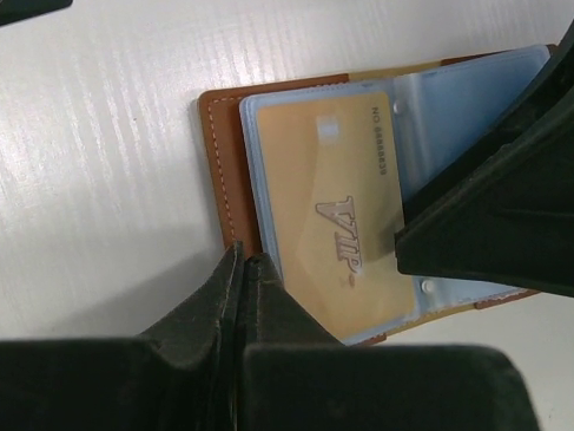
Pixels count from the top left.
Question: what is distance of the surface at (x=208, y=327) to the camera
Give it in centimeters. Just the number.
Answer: 8.5

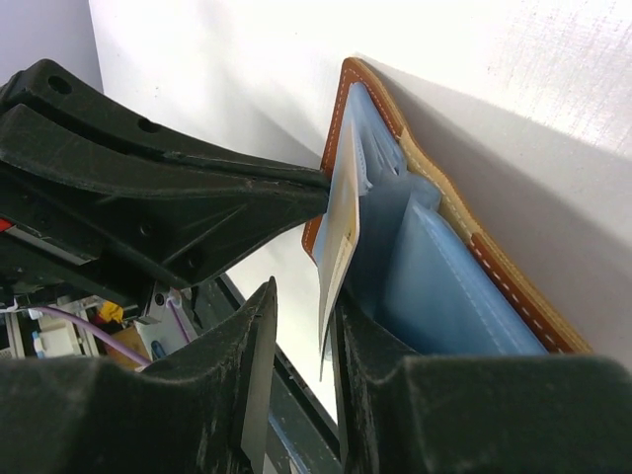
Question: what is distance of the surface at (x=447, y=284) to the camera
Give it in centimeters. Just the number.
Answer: 9.8

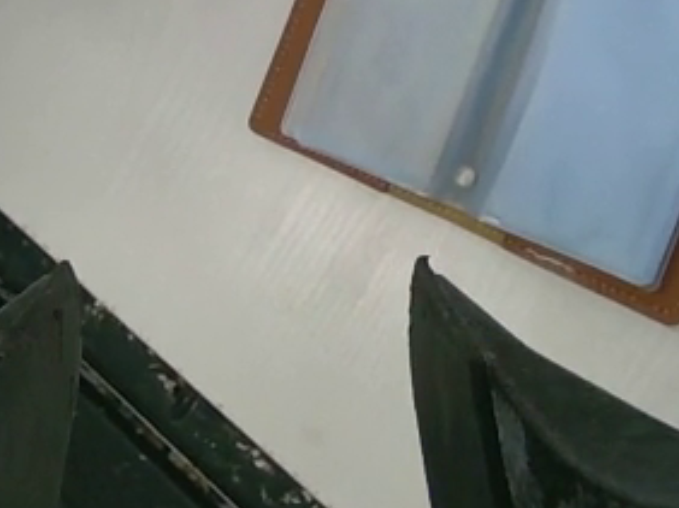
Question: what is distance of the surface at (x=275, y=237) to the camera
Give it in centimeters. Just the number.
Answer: 34.0

